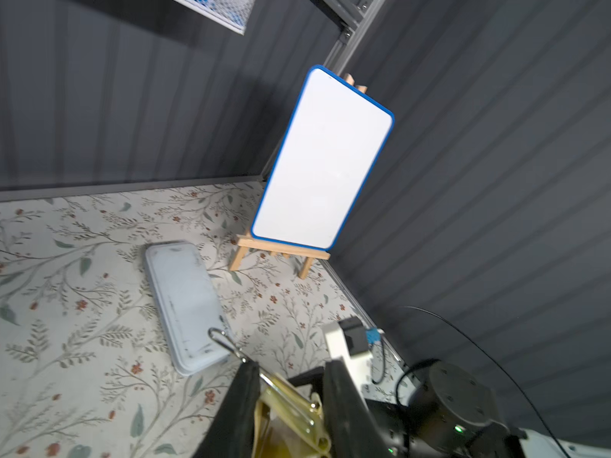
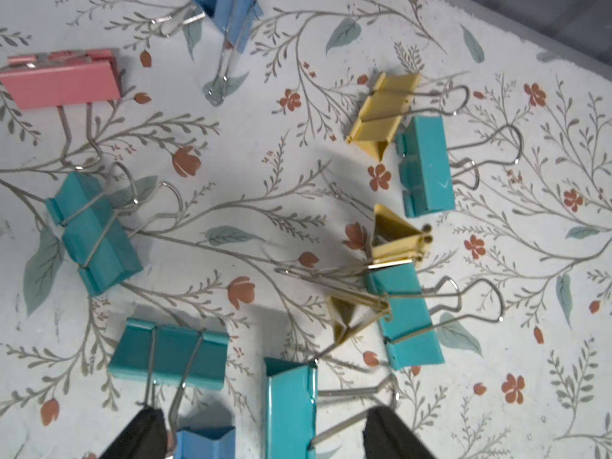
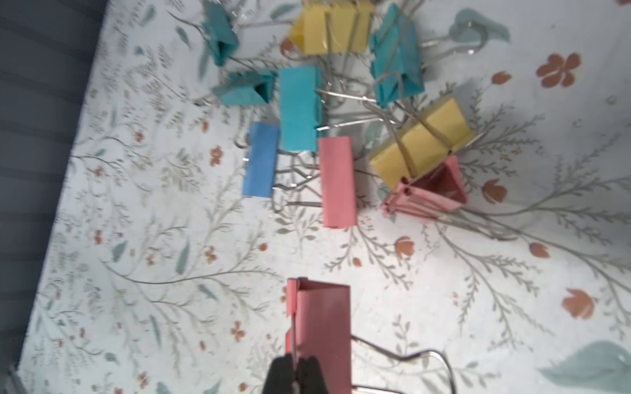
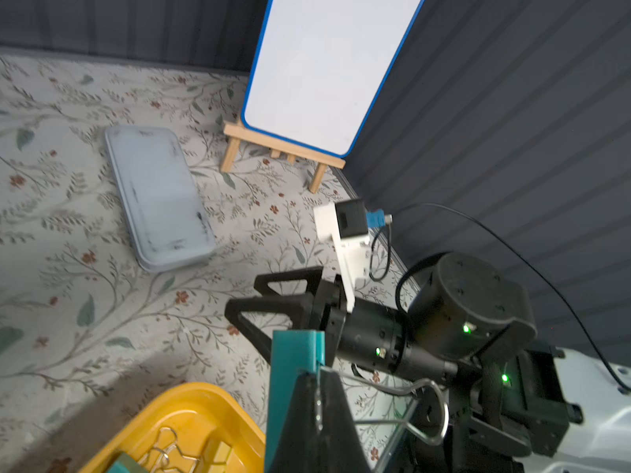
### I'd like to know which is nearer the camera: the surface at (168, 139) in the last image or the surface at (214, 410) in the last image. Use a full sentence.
For the surface at (168, 139) in the last image versus the surface at (214, 410) in the last image, closer to the camera is the surface at (214, 410) in the last image.

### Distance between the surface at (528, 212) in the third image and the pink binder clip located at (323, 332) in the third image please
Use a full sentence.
Between the surface at (528, 212) in the third image and the pink binder clip located at (323, 332) in the third image, the distance is 120 millimetres.

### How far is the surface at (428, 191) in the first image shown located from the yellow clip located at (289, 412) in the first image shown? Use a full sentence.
The segment joining the surface at (428, 191) in the first image shown and the yellow clip located at (289, 412) in the first image shown has a length of 618 millimetres.

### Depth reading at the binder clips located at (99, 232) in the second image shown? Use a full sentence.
From the lens, the binder clips located at (99, 232) in the second image shown is about 134 millimetres away.

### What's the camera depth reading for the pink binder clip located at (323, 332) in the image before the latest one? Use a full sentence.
The distance from the camera to the pink binder clip located at (323, 332) in the image before the latest one comes out to 102 millimetres.

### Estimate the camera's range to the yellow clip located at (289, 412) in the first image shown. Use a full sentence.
The range from the camera to the yellow clip located at (289, 412) in the first image shown is 79 millimetres.

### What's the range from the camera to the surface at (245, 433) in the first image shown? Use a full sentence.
From the lens, the surface at (245, 433) in the first image shown is about 59 millimetres away.

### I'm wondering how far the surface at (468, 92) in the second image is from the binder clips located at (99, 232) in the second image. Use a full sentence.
In the real scene, the binder clips located at (99, 232) in the second image and the surface at (468, 92) in the second image are separated by 249 millimetres, point to point.

